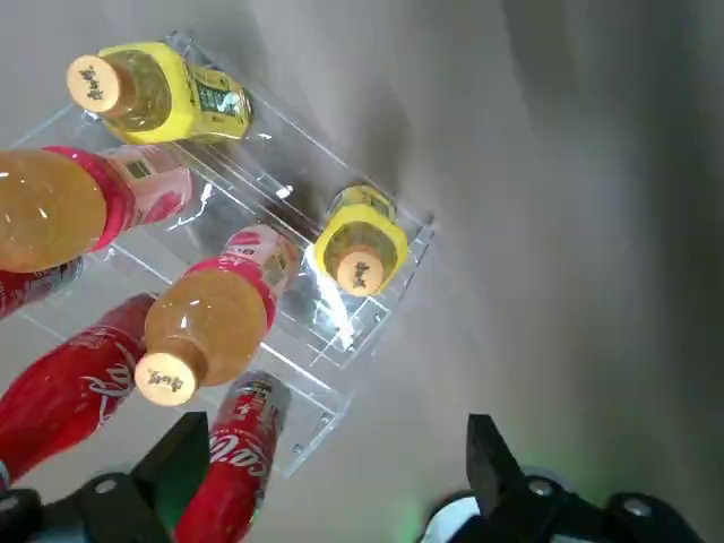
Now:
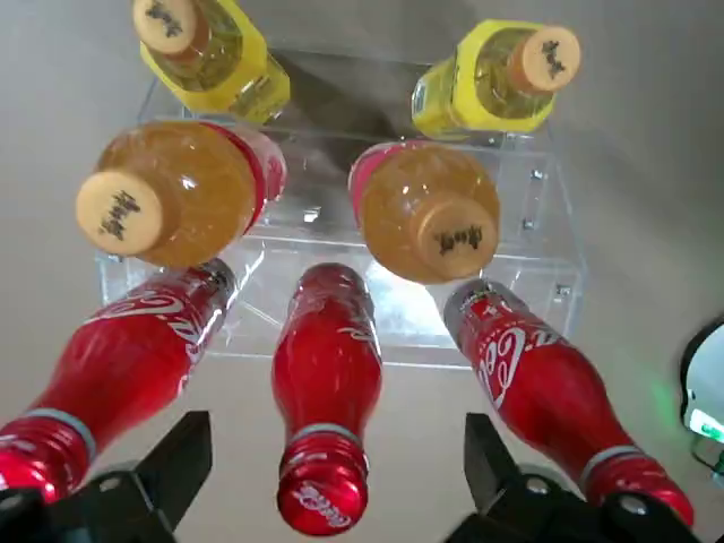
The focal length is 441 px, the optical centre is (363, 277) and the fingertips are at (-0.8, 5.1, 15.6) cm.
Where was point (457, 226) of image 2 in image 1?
[167, 372]
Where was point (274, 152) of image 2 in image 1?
[177, 185]
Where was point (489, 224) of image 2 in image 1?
[190, 382]
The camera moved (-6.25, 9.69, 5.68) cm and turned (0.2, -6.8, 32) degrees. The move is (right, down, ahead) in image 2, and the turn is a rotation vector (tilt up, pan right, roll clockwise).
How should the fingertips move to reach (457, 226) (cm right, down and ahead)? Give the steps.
Match in image 1: (167, 372)
Lens distortion: small
Without the rotation = (167, 372) rotated by (-0.2, 6.8, -32) degrees = (300, 443)
Disparity in y = 443 - 226 = 217 px
Pixels from centre = 443 - 277 = 166 px
Depth = (focal length * move down - pixels from centre * move ahead) / disparity = (441 * 9.69 - 166 * 5.68) / 217 = (4273.29 - 942.88) / 217 = 3330.41 / 217 = 15.3 cm
Right of the camera = (x - centre x) * depth / focal length = (457 - 363) * 15.3 / 441 = 3.3 cm
Down from the camera = (y - centre y) * depth / focal length = (226 - 277) * 15.3 / 441 = -1.8 cm
From the fingertips = (right, down, depth) - fingertips = (3.3, -1.8, 15.3) - (-0.8, 5.1, 15.6) = (4.1, -6.9, -0.3) cm
Between the fingers? no
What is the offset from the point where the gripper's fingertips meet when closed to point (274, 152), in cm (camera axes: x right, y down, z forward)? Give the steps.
Match in image 1: (177, 185)
Lens distortion: small
Without the rotation = (177, 185) rotated by (-0.2, 6.8, -32) degrees = (215, 284)
Disparity in y = 284 - 152 = 132 px
Pixels from centre = 284 - 277 = 7 px
Depth = (focal length * move down - pixels from centre * move ahead) / disparity = (441 * 9.69 - 7 * 5.68) / 132 = (4273.29 - 39.76) / 132 = 4233.53 / 132 = 32.1 cm
Right of the camera = (x - centre x) * depth / focal length = (274 - 363) * 32.1 / 441 = -6.5 cm
Down from the camera = (y - centre y) * depth / focal length = (152 - 277) * 32.1 / 441 = -9.1 cm
From the fingertips = (right, down, depth) - fingertips = (-6.5, -9.1, 32.1) - (-0.8, 5.1, 15.6) = (-5.7, -14.2, 16.5) cm
Between the fingers? no
